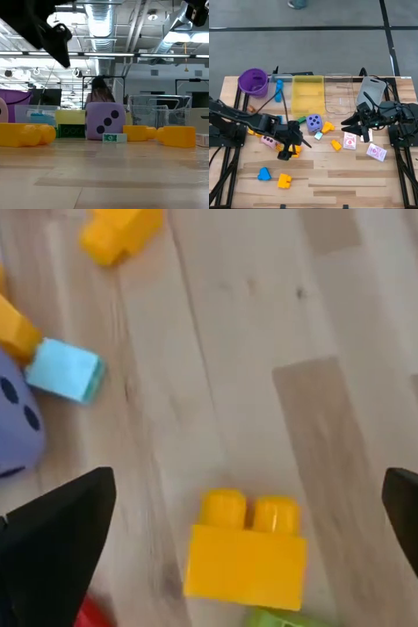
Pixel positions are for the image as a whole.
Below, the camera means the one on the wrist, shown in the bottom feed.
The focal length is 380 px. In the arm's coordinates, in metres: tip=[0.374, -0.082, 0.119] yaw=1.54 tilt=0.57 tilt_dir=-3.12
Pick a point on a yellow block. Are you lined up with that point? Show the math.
Yellow block: at (246, 555)
Going straight down, the gripper lands at: (246, 496)
Error right in the image ≈ 0.000 m
Error up in the image ≈ -0.031 m
Image right, in the arm's axes = (cos(yaw), sin(yaw)) = (cos(1.54), sin(1.54)) = (0.031, 1.000)
Image up, in the arm's axes = (-sin(yaw), cos(yaw)) = (-1.000, 0.031)
Move = error right × image right + error up × image up = 0.000 × (0.031, 1.000) + (-0.031) × (-1.000, 0.031) = (0.031, -0.001) m
New position = tip + move = (0.374, -0.082) + (0.031, -0.001) = (0.405, -0.083) m
Distance to move = √(0.031² + (-0.001)²) = 0.031 m
Lined up (within 0.02 m)? 0.031 ≥ 0.02, so no
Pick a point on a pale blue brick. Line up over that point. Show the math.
Pale blue brick: at (64, 371)
Going straight down, the gripper lands at: (246, 496)
Error right in the image ≈ -0.112 m
Error up in the image ≈ 0.079 m
Image right, in the arm's axes = (cos(yaw), sin(yaw)) = (cos(1.54), sin(1.54)) = (0.031, 1.000)
Image up, in the arm's axes = (-sin(yaw), cos(yaw)) = (-1.000, 0.031)
Move = error right × image right + error up × image up = -0.112 × (0.031, 1.000) + 0.079 × (-1.000, 0.031) = (-0.082, -0.110) m
New position = tip + move = (0.374, -0.082) + (-0.082, -0.110) = (0.292, -0.192) m
Distance to move = √((-0.082)² + (-0.110)²) = 0.137 m
Lined up to begin with (within 0.02 m)? 0.137 ≥ 0.02, so no
